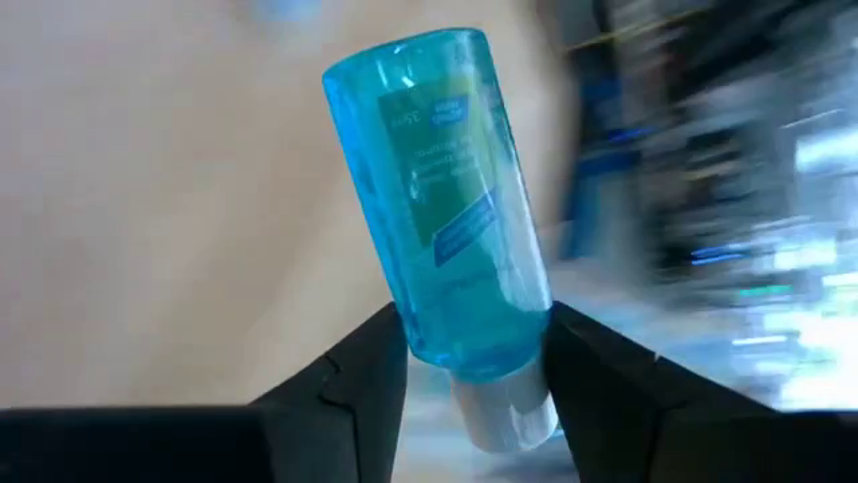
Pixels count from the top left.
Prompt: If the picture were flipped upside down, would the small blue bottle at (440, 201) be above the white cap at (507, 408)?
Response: No

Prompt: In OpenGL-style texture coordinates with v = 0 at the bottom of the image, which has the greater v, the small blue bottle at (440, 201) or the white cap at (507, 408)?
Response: The small blue bottle

